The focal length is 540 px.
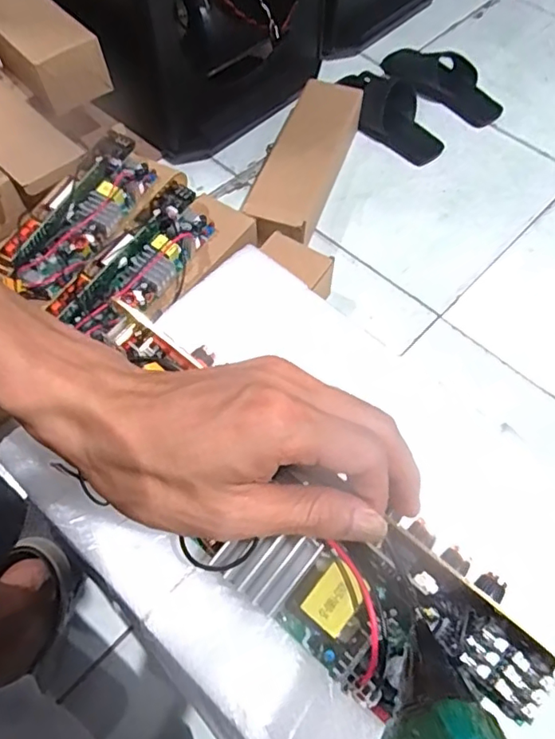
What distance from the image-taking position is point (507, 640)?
222 mm

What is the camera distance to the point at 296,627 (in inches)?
10.41

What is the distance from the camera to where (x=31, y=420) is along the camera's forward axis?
209 mm

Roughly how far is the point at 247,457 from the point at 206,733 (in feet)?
1.48

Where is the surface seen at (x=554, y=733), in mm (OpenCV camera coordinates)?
(257, 339, 500)

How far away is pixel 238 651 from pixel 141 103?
33.66 inches

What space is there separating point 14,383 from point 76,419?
28mm

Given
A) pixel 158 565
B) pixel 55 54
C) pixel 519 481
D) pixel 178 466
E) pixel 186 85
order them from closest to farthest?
pixel 178 466
pixel 158 565
pixel 519 481
pixel 55 54
pixel 186 85

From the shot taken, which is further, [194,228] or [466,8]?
[466,8]

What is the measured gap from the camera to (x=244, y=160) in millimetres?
895

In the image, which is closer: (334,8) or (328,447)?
(328,447)

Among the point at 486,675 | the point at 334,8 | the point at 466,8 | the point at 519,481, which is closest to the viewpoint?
the point at 486,675

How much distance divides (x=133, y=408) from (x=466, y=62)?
101.8 centimetres

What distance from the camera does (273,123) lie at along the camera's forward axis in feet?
3.09

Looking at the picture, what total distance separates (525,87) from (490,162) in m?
0.23

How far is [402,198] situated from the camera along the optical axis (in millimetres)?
847

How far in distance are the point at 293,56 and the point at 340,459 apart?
90.7cm

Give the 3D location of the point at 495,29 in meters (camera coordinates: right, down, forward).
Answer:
(0.434, -0.679, 1.068)

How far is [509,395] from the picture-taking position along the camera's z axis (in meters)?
0.68

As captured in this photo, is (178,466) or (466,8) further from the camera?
(466,8)

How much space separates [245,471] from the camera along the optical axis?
18.9cm

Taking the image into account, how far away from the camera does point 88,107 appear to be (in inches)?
32.55

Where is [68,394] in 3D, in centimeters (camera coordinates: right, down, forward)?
(-8.0, 1.0, 21.0)
